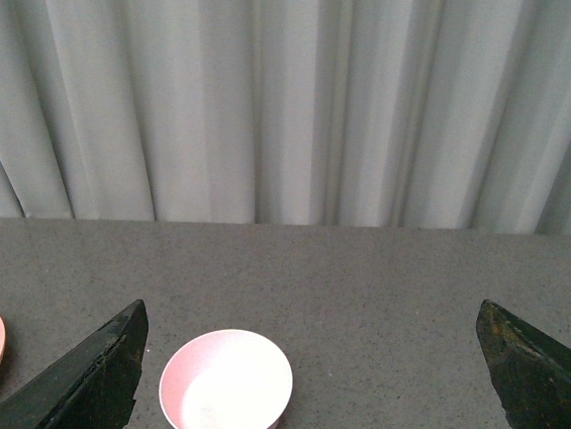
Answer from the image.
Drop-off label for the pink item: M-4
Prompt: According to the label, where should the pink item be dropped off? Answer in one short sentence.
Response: The pink item should be dropped off at M-4.

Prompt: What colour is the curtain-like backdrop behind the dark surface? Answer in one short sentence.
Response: The backdrop is light grey.

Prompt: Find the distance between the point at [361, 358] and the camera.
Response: 45.3 cm

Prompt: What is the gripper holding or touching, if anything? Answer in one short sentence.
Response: The gripper is not holding anything.

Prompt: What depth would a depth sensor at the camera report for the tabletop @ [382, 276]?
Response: 57.9 cm

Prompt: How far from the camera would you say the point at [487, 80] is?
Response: 58.7 cm

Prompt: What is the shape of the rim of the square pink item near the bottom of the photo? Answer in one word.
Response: Round

